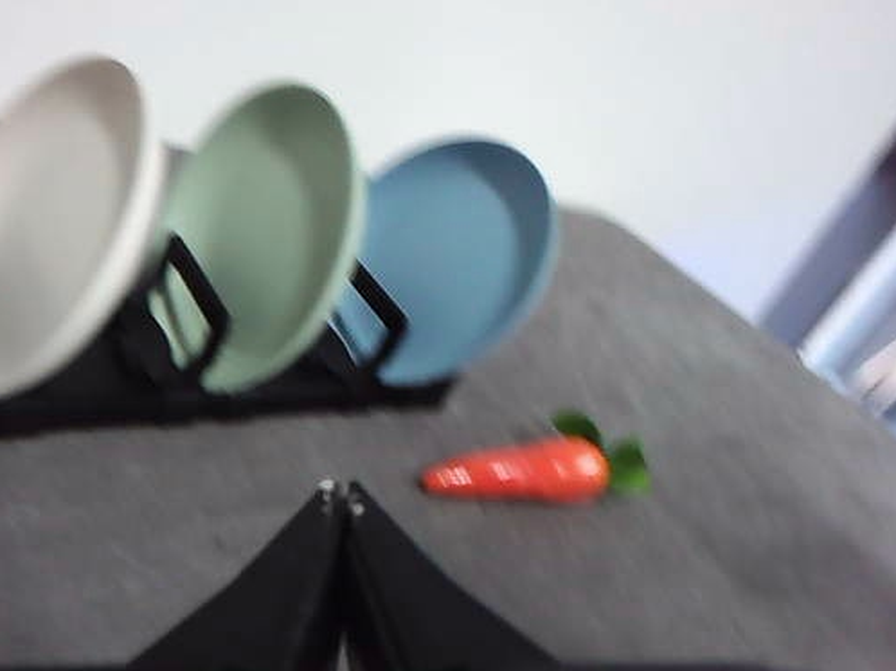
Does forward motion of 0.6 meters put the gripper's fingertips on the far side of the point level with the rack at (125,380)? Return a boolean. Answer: True
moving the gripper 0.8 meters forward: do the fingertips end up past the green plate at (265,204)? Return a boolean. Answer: True
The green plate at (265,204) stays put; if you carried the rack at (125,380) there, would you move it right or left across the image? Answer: Right.
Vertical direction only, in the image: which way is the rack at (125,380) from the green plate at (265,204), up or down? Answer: Down.
